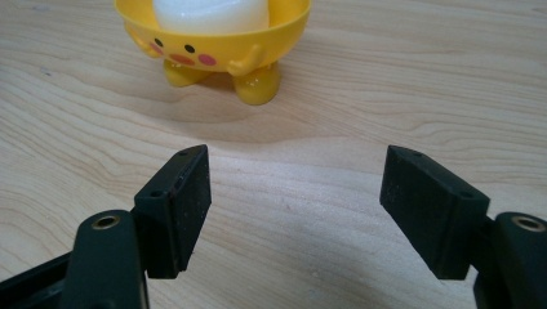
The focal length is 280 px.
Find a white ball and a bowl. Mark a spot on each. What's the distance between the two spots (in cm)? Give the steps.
White ball: pixel (210, 13), depth ≈ 14.3 cm
Bowl: pixel (216, 44), depth ≈ 14.1 cm
Offset in the image plane ≈ 1.7 cm
Depth offset = 14.3 - 14.1 = 0.2 cm
Total distance = sqrt(offset in the image plane^2 + depth offset^2) = sqrt(1.7^2 + 0.2^2) = 1.7 cm
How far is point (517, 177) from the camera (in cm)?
13.9
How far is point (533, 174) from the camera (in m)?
0.139
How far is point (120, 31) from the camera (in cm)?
25.8
